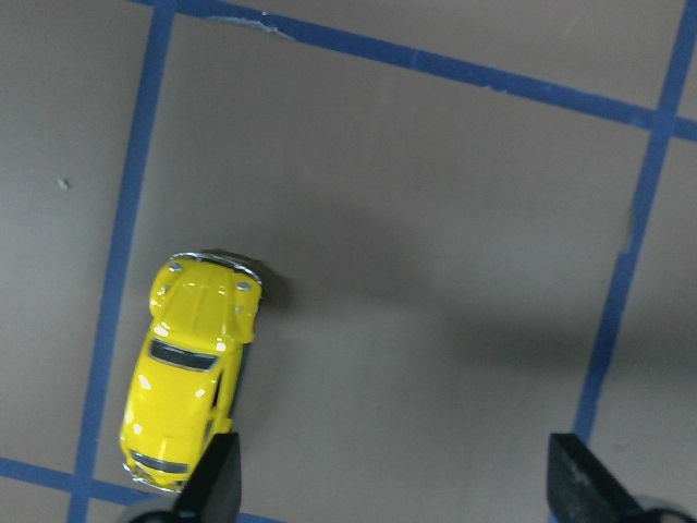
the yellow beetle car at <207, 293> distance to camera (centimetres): 21.9
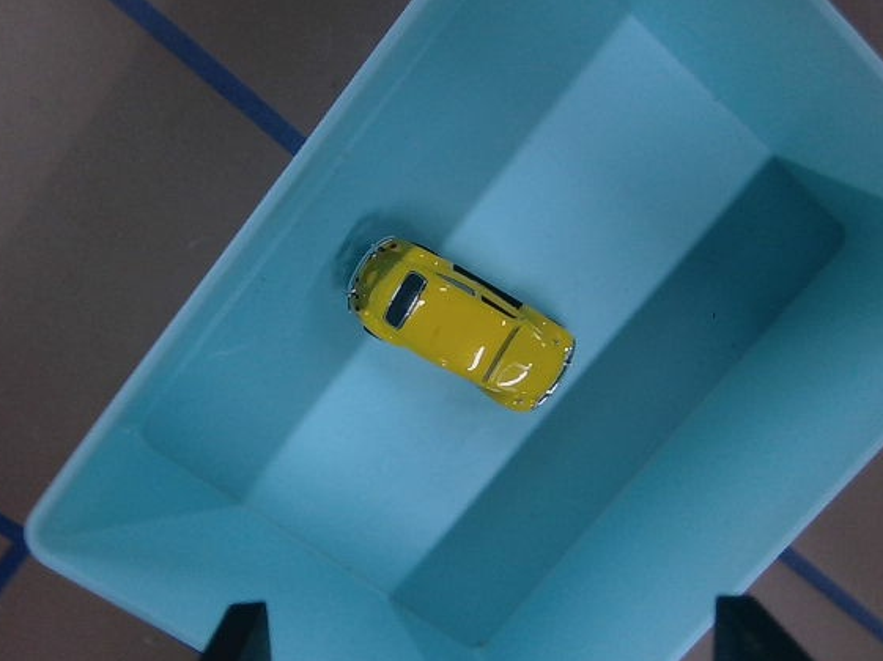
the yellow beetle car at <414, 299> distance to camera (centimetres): 31.5
